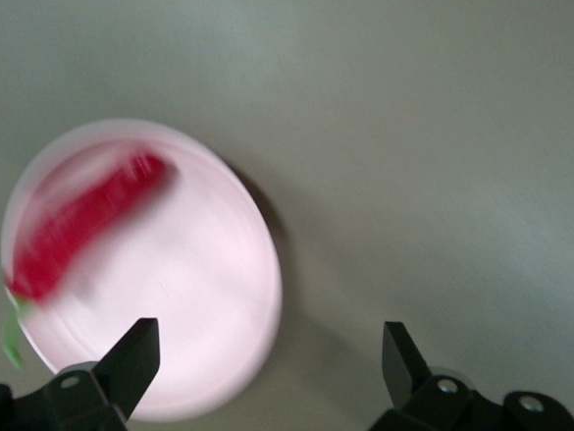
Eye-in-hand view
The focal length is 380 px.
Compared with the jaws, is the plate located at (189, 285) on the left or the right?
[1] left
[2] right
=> 1
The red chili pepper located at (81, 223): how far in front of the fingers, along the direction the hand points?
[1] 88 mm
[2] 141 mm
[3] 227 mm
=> 1
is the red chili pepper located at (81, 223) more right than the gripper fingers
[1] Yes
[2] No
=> 2
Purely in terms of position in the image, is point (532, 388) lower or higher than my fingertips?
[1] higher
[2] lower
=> 2
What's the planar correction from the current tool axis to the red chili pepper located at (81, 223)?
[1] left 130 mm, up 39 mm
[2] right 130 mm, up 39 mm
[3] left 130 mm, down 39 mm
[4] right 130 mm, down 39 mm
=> 1
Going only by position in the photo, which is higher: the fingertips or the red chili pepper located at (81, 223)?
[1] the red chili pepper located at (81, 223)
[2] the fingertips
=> 1
